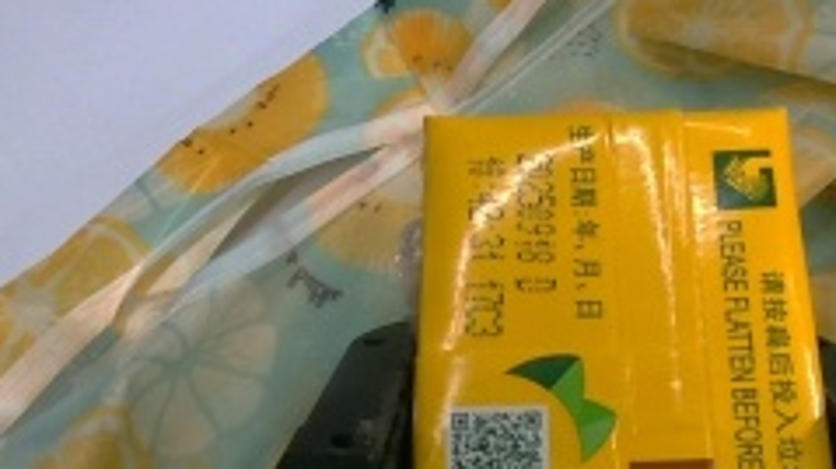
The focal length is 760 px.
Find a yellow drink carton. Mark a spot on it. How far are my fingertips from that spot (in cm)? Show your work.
Where the fingertips would meet: at (586, 383), depth ≈ 11.4 cm
Yellow drink carton: at (627, 439), depth ≈ 7.7 cm
Ahead = object depth - fingertip depth = 7.7 - 11.4 = -3.7 cm
Right of the fingertips ≈ 0.1 cm
Down from the fingertips ≈ 0.3 cm
Straight-line distance = √(ahead² + right² + down²) = √((-3.7)² + 0.1² + 0.3²) = 3.7 cm
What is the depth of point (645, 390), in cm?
7.9
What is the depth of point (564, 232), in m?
0.084
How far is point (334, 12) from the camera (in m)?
0.224
